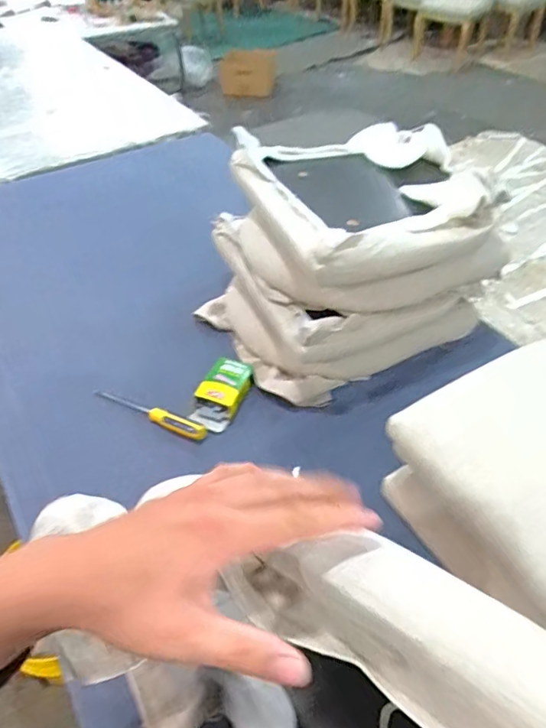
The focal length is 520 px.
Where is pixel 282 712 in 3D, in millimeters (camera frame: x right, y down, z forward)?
(10, 372, 555)

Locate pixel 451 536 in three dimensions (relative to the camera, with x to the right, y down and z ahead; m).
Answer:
(0.254, 0.246, 0.740)

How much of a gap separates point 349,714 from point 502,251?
0.849m

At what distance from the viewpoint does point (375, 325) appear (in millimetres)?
952

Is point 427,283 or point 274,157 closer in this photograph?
point 427,283

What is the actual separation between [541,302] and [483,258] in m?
1.614

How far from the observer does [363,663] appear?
0.309 metres

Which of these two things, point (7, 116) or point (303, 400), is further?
point (7, 116)

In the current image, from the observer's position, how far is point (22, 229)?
1.477 meters

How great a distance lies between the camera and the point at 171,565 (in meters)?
0.280

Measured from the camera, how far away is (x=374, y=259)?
84.0cm

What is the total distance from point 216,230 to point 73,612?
0.989 metres

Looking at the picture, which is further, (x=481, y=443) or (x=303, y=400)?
(x=303, y=400)

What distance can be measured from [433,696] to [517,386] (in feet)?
1.668

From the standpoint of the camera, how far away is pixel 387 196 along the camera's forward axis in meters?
1.028

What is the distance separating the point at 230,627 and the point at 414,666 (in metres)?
0.108

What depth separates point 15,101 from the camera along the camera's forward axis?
2.163 meters

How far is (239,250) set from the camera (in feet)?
3.668

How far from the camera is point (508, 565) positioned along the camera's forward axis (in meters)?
0.607

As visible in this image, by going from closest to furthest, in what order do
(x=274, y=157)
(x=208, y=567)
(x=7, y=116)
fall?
(x=208, y=567)
(x=274, y=157)
(x=7, y=116)

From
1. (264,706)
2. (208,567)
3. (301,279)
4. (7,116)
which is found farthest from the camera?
(7,116)

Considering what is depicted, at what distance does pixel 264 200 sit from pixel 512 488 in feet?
2.270

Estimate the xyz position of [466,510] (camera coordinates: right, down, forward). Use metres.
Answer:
(0.239, 0.181, 0.641)
